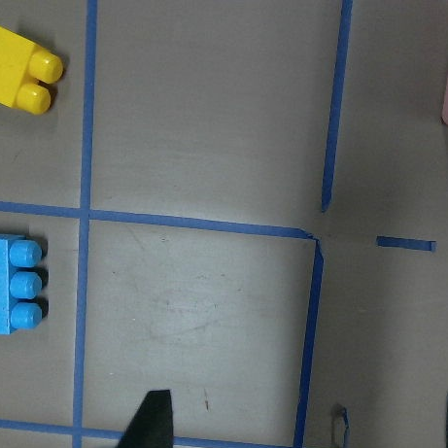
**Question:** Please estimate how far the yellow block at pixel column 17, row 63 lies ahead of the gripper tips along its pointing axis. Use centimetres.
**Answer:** Roughly 26.5 centimetres.

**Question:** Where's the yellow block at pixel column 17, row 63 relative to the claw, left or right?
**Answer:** Left.

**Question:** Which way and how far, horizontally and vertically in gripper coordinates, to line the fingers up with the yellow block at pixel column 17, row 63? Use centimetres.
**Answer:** 25.0 centimetres left / 18.3 centimetres up.

